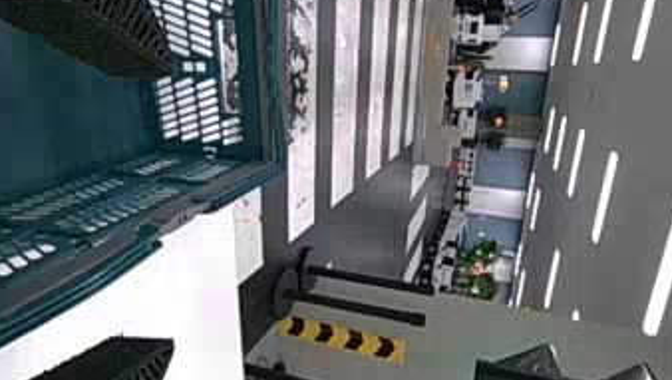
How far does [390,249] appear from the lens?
19.391ft

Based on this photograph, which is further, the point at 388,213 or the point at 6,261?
the point at 388,213

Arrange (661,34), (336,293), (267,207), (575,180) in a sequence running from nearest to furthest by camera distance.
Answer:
(267,207)
(336,293)
(661,34)
(575,180)

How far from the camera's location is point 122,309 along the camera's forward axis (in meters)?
0.465

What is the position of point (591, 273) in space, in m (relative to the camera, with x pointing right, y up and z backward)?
(3.466, -1.137, -5.756)

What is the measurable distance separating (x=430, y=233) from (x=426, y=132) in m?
3.989

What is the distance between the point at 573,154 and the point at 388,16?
5.659 metres

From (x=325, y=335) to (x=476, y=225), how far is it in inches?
515.93

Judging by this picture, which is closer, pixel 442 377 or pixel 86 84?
pixel 86 84

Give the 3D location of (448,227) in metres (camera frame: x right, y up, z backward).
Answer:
(3.059, -1.038, -11.707)

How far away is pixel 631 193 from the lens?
15.625 ft

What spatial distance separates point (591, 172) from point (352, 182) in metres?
4.750

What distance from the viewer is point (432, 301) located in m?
3.038

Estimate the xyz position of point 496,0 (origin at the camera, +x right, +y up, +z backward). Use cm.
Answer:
(319.1, 376.6, -868.5)

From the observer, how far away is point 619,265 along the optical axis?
4.755 m

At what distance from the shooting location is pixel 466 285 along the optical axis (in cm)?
1058.7

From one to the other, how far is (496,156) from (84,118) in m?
14.854

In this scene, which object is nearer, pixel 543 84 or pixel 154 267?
pixel 154 267

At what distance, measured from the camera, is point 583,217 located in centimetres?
671.9

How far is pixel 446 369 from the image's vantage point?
2.377 m

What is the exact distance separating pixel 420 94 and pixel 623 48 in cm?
278.8

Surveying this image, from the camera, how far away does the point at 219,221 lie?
2.030 feet

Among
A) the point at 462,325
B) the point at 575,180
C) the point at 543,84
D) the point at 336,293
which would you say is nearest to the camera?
the point at 462,325
